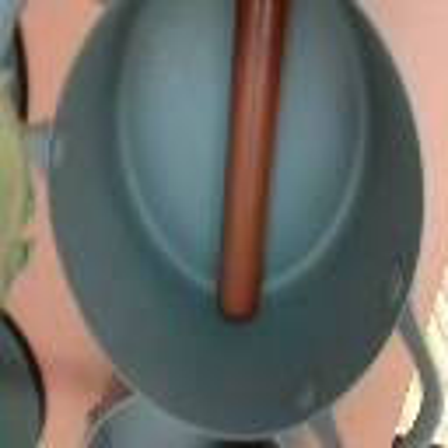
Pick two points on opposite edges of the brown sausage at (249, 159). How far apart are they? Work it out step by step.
True span: about 2.4 cm
Endpoints: (229, 158), (271, 161)
Apparent span = sqrt((271 - 229)^2 + (161 - 158)^2) = 42 px
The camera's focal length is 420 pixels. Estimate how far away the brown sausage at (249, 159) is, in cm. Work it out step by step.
Distance = focal length * true span / apparent span = 420 * 2.4 / 42 = 24.0 cm
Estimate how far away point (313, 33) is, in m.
0.230
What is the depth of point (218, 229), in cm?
27.2
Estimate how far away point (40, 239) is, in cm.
26.7
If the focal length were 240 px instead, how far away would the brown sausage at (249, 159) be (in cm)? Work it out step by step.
Distance = focal length * true span / apparent span = 240 * 2.4 / 42 = 13.7 cm
